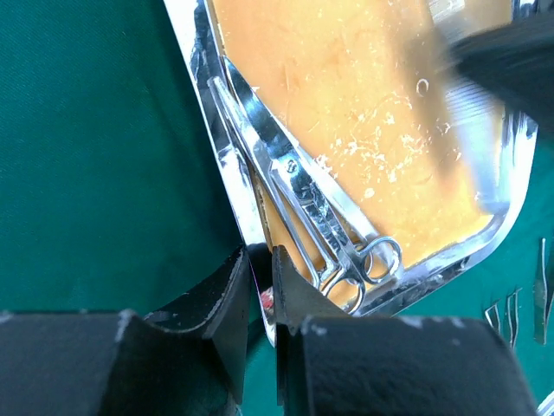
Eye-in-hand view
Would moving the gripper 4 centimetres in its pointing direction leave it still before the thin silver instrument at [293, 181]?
No.

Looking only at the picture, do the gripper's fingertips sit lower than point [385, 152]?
Yes.

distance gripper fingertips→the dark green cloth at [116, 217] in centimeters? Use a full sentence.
The gap between the jaw tips and the dark green cloth at [116, 217] is about 6.1 centimetres.

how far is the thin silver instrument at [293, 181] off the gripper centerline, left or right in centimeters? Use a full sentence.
The off-center distance of the thin silver instrument at [293, 181] from the gripper centerline is 1.2 centimetres to the right.

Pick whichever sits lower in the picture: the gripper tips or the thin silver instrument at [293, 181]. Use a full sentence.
In the picture, the gripper tips appear lower than the thin silver instrument at [293, 181].

